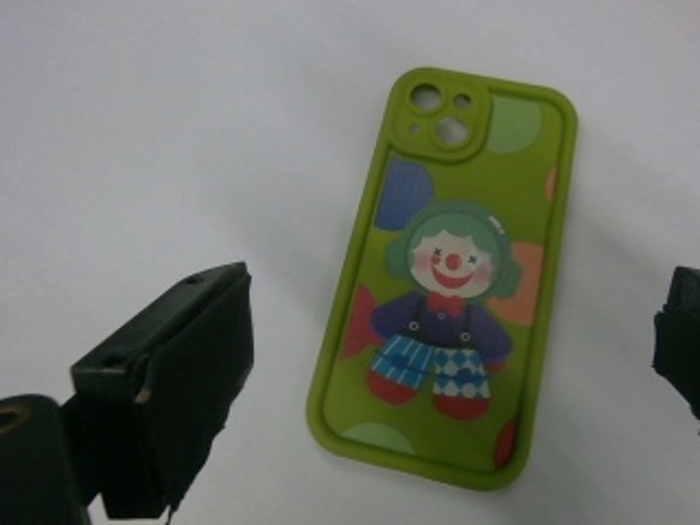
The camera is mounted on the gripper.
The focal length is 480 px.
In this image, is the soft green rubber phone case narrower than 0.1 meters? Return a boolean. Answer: true
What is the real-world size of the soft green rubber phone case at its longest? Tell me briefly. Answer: I'd guess 0.147 meters.
